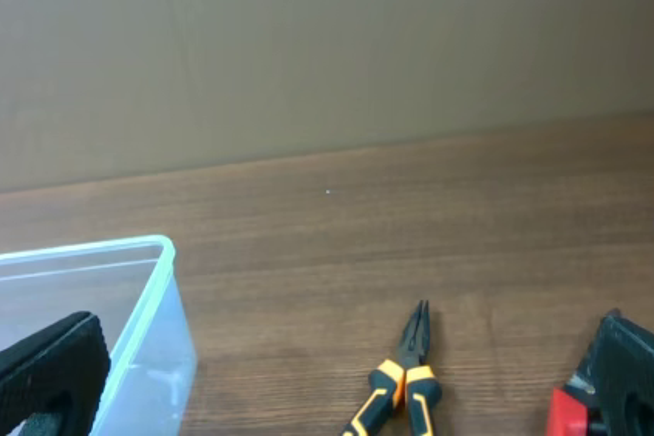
Give me the side offset to the red-handled cutter seen at x=571, y=412, measured from the fingertips. Round it.
5 inches right

gripper pushed 2 inches where it points... still short of the red-handled cutter seen at x=571, y=412? True or false?
true

If I want the jaws centered on the red-handled cutter seen at x=571, y=412 vertically in the wrist view, how far up or down do I go? Round it.
6 inches down

